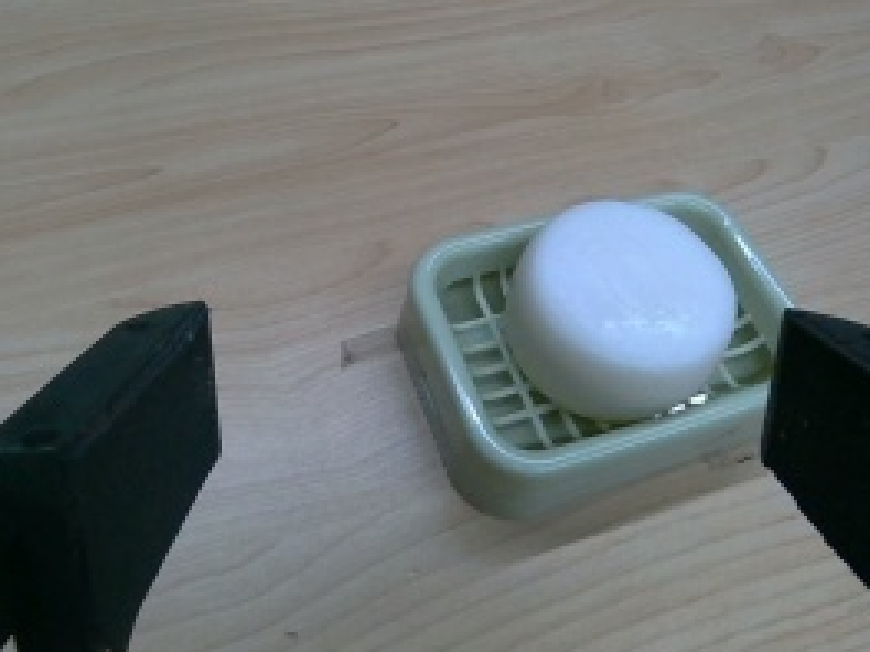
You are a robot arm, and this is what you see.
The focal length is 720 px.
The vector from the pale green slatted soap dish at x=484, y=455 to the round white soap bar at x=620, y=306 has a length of 2 inches.
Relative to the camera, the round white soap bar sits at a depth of 8 inches.
